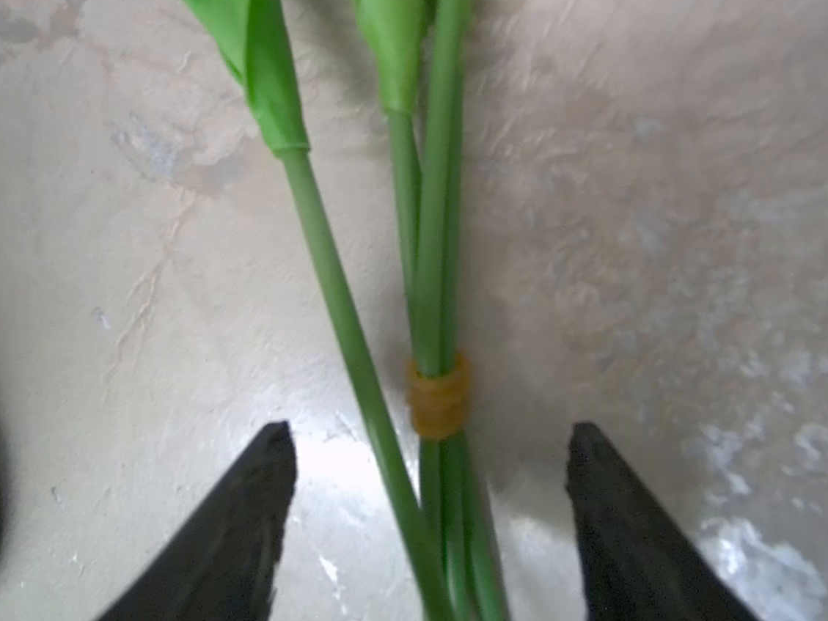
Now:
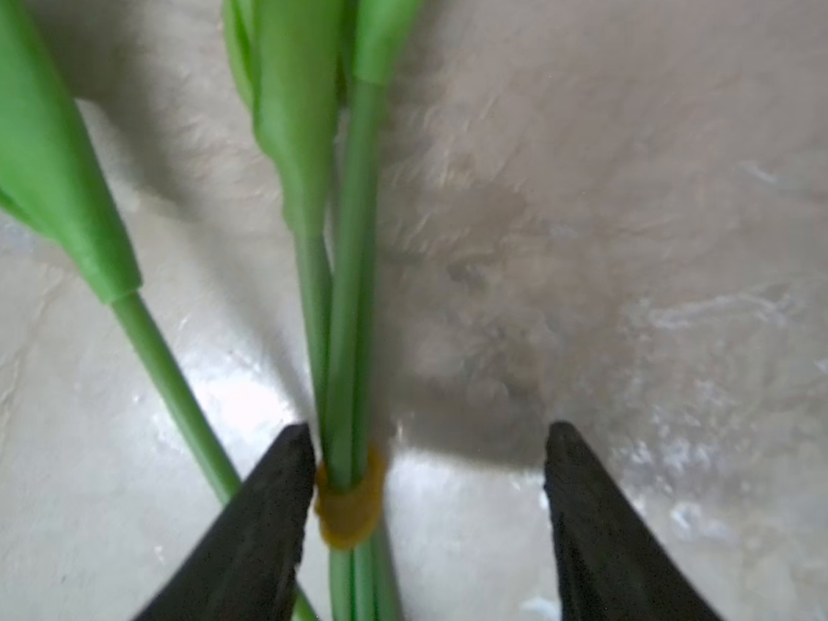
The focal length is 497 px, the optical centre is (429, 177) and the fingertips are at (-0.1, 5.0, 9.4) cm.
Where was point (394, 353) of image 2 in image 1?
[482, 259]
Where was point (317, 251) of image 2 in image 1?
[410, 145]
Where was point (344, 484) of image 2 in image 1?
[432, 373]
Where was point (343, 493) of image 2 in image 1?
[432, 378]
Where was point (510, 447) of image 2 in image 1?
[603, 357]
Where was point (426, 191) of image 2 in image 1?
[510, 95]
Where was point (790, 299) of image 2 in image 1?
out of view
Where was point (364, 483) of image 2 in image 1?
[452, 376]
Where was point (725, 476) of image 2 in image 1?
out of view
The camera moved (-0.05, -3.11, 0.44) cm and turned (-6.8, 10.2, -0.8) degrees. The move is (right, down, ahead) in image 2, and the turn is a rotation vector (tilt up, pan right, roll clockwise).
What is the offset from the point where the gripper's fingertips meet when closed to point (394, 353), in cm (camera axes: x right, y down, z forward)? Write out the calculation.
Same point in image 1: (482, 259)
Lens distortion: small
Corrected for the turn = (482, 259) rotated by (6.8, -10.2, 0.8) degrees = (392, 199)
Shift in y = 199 - 353 = -154 px
Pixels from centre = 199 - 177 = 22 px
Depth = (focal length * move down - pixels from centre * move ahead) / shift = (497 * (-3.11) - 22 * 0.44) / (-154) = (-1545.67 - 9.68) / (-154) = -1555.35 / (-154) = 10.1 cm
Right of the camera ~ -0.7 cm
Down from the camera ~ 3.4 cm
Offset = (right, down, depth) - fingertips = (-0.7, 3.4, 10.1) - (-0.1, 5.0, 9.4) = (-0.6, -1.6, 0.7) cm
Would the fingertips close on that exact spot? maybe
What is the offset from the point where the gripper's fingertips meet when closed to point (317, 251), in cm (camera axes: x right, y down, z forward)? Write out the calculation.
Same point in image 1: (410, 145)
Lens distortion: small
Corrected for the turn = (410, 145) rotated by (6.8, -10.2, 0.8) degrees = (320, 83)
Shift in y = 83 - 251 = -168 px
Pixels from centre = 83 - 177 = -94 px
Depth = (focal length * move down - pixels from centre * move ahead) / shift = (497 * (-3.11) - (-94) * 0.44) / (-168) = (-1545.67 - (-41.36)) / (-168) = -1504.31 / (-168) = 9.0 cm
Right of the camera = (x - centre x) * depth / focal length = (317 - 429) * 9.0 / 497 = -2.0 cm
Down from the camera = (y - centre y) * depth / focal length = (251 - 177) * 9.0 / 497 = 1.3 cm
Offset = (right, down, depth) - fingertips = (-2.0, 1.3, 9.0) - (-0.1, 5.0, 9.4) = (-1.9, -3.7, -0.4) cm
Would the fingertips close on that exact spot? no
